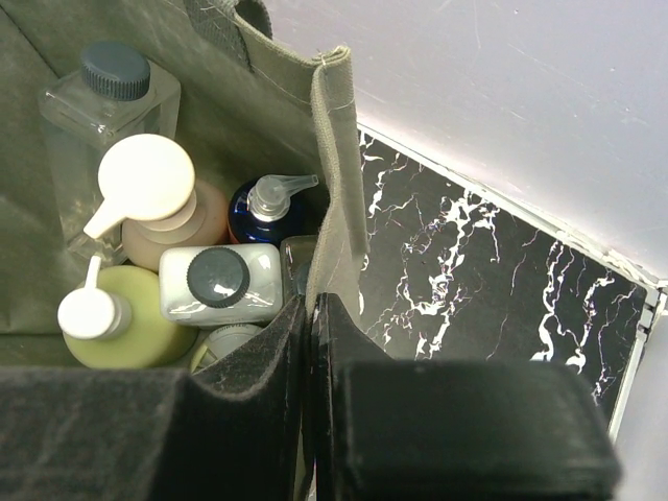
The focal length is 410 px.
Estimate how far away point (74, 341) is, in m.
0.26
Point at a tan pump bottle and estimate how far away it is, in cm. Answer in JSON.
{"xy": [157, 214], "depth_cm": 21.3}
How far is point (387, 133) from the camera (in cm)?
47.7
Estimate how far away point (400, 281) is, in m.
0.45
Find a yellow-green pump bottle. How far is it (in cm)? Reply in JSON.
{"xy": [126, 313], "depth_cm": 25.8}
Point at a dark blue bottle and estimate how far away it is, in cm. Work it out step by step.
Pixel: (256, 214)
Endpoints: (230, 210), (304, 210)
Size in pixels = 304 − 230 = 74 px
Physical size ≈ 5.1 cm
Distance from the camera = focal length × physical size / size in pixels = 410 × 5.1 / 74 = 28.3 cm
